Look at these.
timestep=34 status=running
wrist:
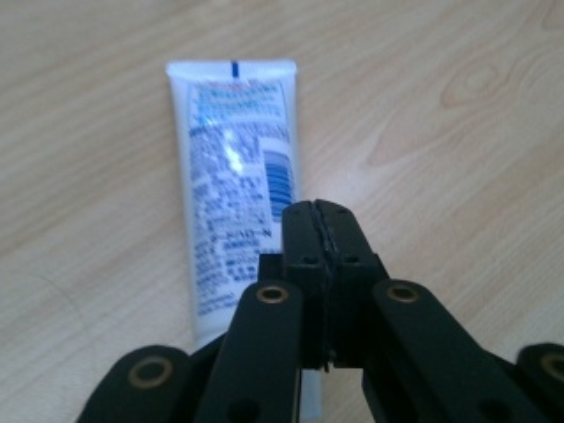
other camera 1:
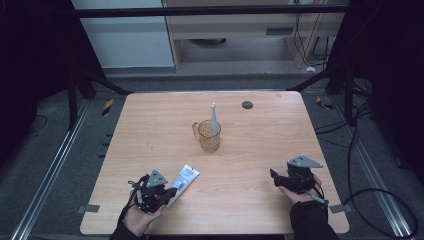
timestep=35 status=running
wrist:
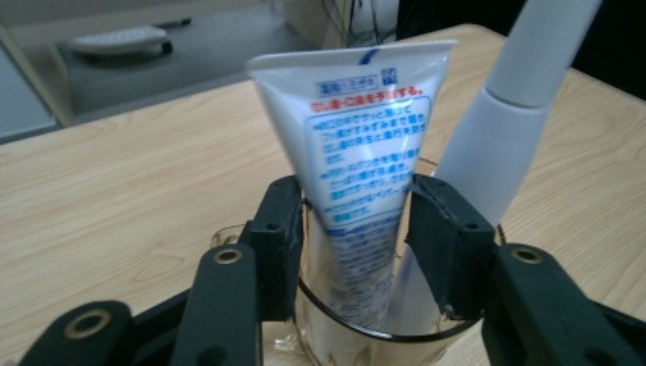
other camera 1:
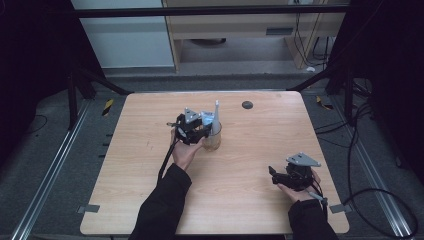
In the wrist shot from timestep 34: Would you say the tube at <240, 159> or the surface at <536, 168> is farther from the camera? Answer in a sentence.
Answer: The surface at <536, 168> lies farther out.
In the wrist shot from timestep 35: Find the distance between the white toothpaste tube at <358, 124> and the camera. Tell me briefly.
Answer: Approximately 8.7cm.
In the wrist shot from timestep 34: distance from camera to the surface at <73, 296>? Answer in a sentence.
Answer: The surface at <73, 296> sits about 14.1cm away.
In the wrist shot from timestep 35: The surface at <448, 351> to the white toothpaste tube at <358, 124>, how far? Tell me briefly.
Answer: Around 15.5cm, point to point.
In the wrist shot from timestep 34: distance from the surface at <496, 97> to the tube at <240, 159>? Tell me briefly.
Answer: About 14.8cm, straight-line.
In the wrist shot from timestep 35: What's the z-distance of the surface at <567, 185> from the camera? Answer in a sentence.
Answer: The depth is 27.1cm.
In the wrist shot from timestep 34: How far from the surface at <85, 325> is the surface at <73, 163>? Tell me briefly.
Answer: 7.0cm
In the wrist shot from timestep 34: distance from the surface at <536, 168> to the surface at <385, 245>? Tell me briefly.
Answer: Around 9.1cm.
